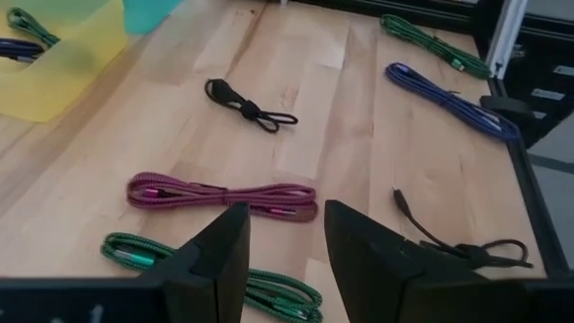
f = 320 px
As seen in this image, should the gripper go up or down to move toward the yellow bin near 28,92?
up
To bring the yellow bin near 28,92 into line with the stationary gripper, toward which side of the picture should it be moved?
right
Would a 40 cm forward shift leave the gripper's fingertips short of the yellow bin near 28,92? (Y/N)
N
